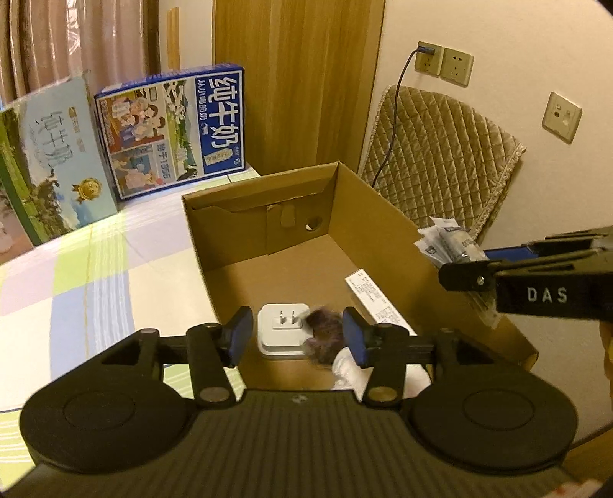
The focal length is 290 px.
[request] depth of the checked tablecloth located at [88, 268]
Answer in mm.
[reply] 366
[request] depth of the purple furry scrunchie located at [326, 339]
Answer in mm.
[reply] 278
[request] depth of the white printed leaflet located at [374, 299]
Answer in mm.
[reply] 315
